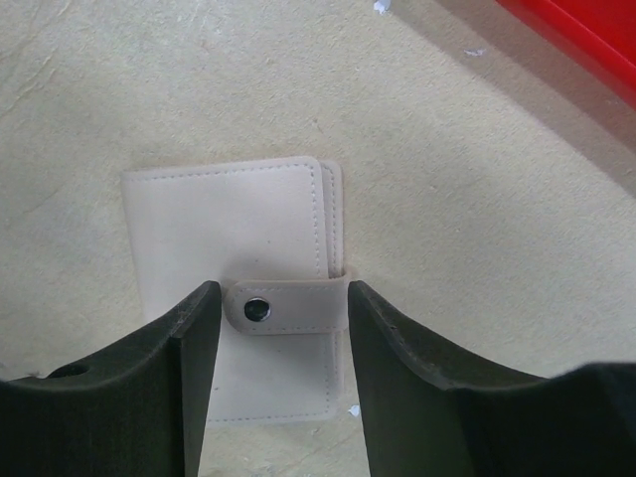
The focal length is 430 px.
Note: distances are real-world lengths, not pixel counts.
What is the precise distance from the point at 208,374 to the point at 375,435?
0.163ft

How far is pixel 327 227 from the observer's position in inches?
6.61

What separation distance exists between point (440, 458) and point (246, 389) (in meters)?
0.132

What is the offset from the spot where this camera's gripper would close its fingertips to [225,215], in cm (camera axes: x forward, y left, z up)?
(1.6, 2.4, 2.7)

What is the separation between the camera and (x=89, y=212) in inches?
6.44

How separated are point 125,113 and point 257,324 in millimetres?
94

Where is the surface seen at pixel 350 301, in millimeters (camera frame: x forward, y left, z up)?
(149, -11, -22)

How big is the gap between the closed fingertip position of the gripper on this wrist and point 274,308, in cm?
2.4

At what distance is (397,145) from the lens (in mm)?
163

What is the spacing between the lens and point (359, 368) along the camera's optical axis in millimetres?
130

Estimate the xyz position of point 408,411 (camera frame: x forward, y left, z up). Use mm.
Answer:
(76, -16, -30)

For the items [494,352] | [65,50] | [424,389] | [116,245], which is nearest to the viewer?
[424,389]

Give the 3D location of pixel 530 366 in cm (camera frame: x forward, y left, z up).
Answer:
(19.2, -9.2, -5.5)

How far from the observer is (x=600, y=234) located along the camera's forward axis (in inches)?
6.97

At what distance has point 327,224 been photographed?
0.550 ft

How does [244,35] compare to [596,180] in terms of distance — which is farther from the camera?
[596,180]

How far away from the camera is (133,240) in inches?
6.51

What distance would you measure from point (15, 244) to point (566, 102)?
219 mm

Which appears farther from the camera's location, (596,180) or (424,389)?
(596,180)

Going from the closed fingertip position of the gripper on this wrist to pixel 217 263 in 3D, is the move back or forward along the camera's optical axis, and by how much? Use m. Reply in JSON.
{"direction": "forward", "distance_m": 0.021}

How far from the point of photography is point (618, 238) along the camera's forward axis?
0.178m

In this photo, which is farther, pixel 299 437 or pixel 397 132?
pixel 299 437

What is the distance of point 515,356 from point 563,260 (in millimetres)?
45

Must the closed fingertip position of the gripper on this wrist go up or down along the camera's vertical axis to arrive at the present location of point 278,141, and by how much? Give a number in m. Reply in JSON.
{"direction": "up", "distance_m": 0.054}

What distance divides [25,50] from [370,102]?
125mm

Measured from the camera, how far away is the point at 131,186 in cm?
16.0

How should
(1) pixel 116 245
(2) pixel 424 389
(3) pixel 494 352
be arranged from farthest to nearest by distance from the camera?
(3) pixel 494 352
(1) pixel 116 245
(2) pixel 424 389
